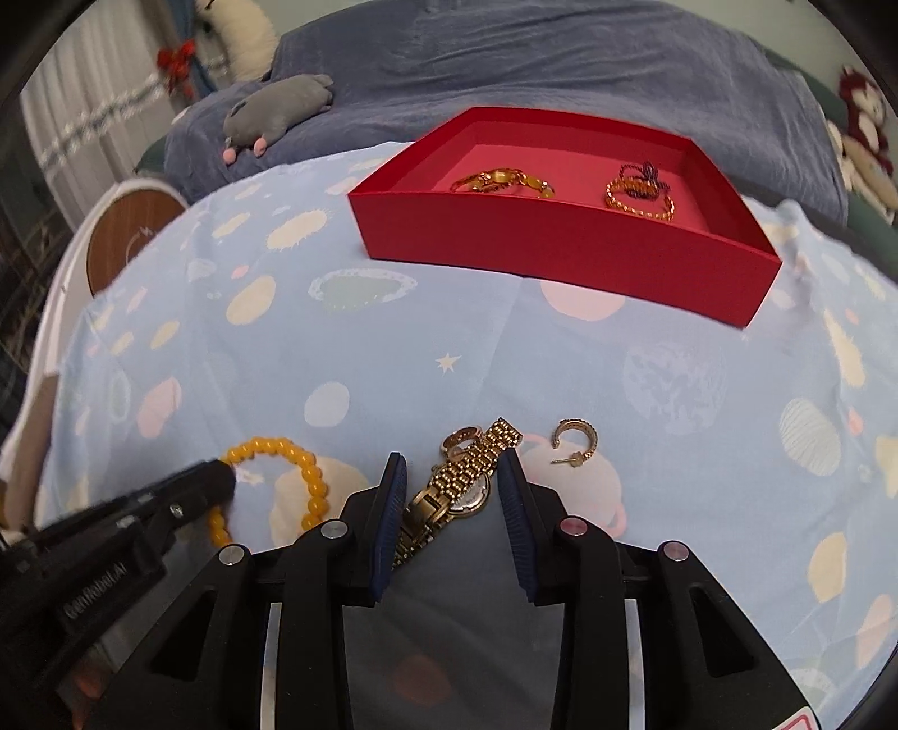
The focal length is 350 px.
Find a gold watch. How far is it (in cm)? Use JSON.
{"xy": [466, 477], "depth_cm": 12.2}
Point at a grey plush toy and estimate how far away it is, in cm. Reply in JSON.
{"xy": [275, 109], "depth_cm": 74.6}
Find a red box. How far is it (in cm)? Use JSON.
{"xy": [561, 254], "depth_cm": 16.5}
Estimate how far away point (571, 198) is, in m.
0.239
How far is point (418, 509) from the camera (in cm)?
11.6
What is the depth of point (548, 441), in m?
0.129
